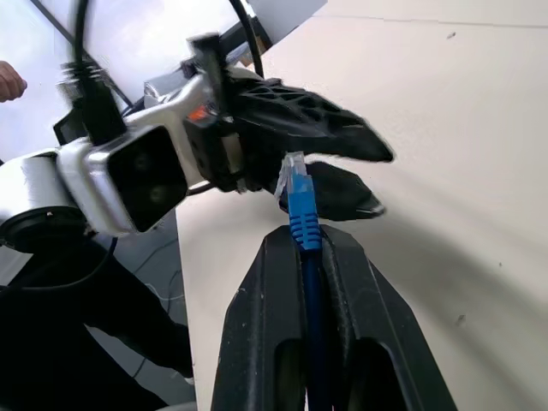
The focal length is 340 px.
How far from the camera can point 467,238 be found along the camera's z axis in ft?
0.623

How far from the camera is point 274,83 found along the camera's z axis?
0.528ft

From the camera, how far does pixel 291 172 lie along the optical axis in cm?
10.4

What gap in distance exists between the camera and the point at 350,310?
6.1 cm

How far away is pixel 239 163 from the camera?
17.5 cm

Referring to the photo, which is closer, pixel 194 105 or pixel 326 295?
pixel 326 295

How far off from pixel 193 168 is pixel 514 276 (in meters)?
0.172

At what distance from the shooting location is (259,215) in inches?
12.35

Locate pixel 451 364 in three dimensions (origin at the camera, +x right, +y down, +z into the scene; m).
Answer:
(0.084, 0.073, 0.153)

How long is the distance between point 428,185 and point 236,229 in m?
0.170

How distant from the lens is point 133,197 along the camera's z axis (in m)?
0.152

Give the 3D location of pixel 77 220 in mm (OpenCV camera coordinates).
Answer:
(-116, 9, 203)

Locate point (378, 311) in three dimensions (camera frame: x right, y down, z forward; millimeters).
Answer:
(20, 19, 62)

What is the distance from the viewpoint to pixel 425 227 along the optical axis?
20.9cm

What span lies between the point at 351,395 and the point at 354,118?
0.289 feet

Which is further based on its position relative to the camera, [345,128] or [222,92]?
[222,92]

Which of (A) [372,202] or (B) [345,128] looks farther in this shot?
(A) [372,202]

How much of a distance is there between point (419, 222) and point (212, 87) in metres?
0.150

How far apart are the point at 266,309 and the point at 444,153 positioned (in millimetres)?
226

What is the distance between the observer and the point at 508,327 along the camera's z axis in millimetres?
151

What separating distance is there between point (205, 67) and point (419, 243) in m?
0.156

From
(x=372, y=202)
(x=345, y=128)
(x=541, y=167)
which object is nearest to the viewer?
(x=345, y=128)

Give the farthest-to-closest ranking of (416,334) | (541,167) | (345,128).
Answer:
1. (541,167)
2. (345,128)
3. (416,334)
